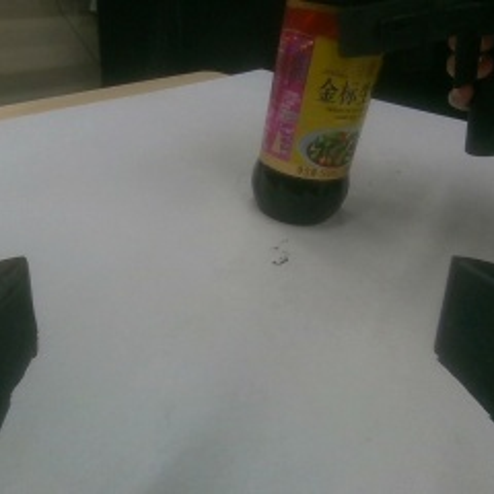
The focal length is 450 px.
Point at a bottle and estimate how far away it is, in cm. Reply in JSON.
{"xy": [324, 83], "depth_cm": 25.5}
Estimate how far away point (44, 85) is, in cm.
170.3
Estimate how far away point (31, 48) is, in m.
1.594
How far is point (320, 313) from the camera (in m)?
0.230
